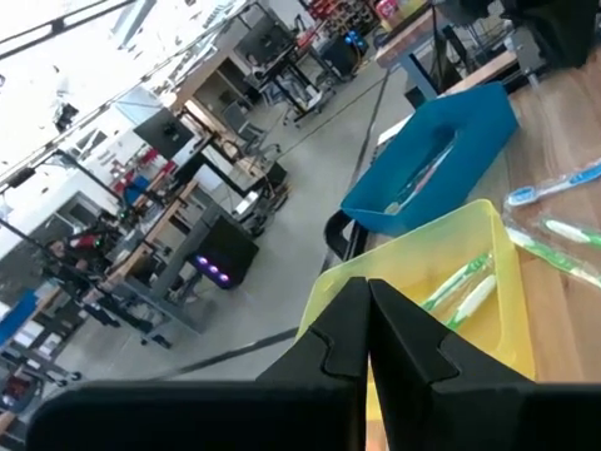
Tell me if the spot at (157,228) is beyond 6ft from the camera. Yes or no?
Yes.
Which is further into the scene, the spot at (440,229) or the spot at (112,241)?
The spot at (112,241).
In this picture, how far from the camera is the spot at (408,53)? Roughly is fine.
5ft.
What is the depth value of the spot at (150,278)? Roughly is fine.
11ft.
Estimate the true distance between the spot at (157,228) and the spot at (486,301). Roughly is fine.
11ft.
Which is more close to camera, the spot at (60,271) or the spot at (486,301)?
The spot at (486,301).
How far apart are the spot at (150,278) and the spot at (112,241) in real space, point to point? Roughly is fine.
2ft.
